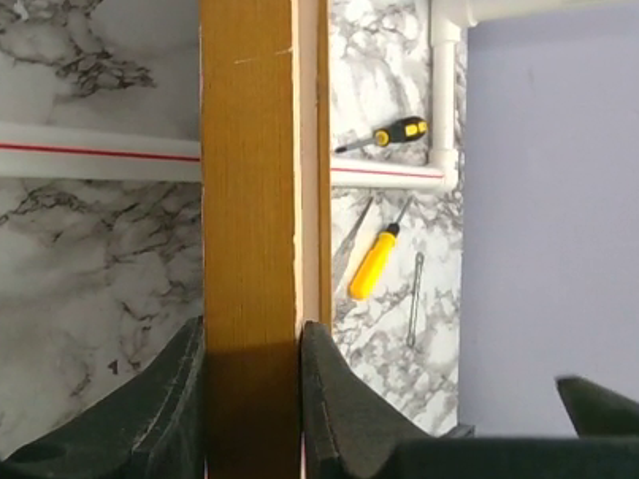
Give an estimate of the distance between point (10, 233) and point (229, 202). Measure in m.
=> 0.210
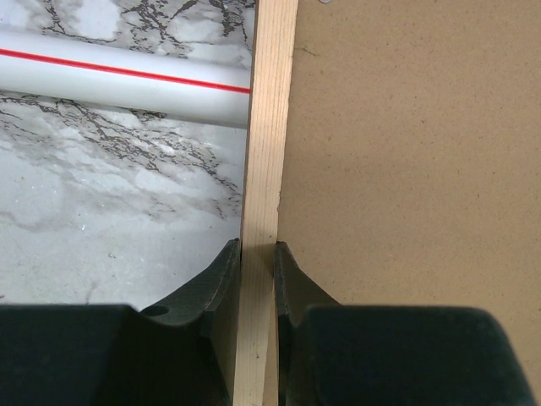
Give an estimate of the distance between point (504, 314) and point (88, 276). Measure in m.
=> 0.227
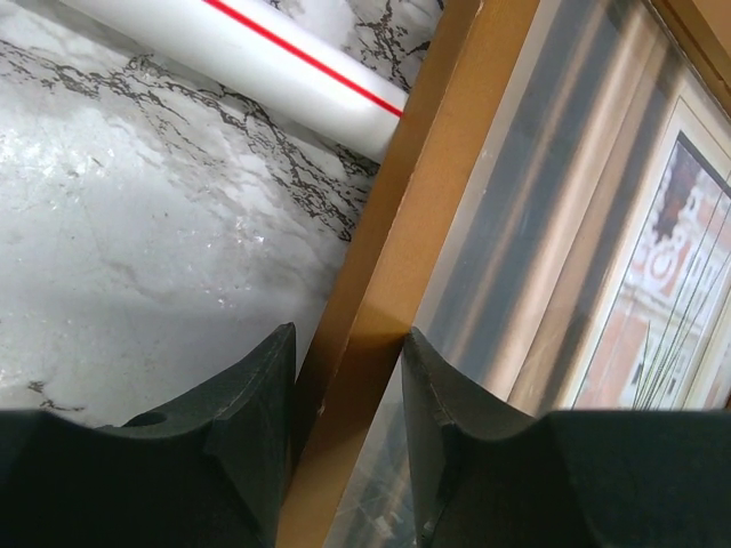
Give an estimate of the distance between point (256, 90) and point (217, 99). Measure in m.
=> 0.018
